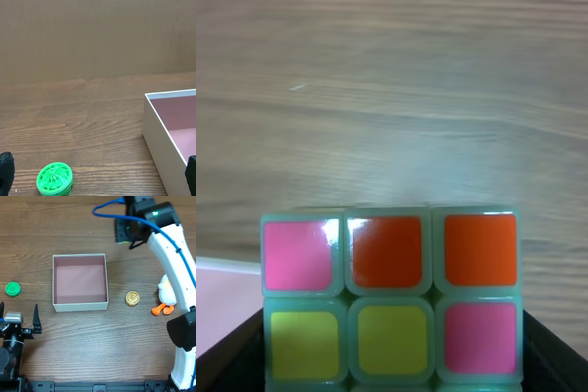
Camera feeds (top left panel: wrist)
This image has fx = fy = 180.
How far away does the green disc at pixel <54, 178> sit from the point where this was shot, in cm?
It's about 24.8 centimeters away.
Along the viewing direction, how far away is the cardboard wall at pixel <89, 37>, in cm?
I'd say 53.9 centimeters.
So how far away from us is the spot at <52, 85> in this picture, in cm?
Roughly 57.9 centimeters from the viewpoint.
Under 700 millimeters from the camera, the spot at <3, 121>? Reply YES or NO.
YES
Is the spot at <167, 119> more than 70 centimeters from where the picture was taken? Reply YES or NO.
NO
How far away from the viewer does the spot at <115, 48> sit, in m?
I'd estimate 0.557 meters.
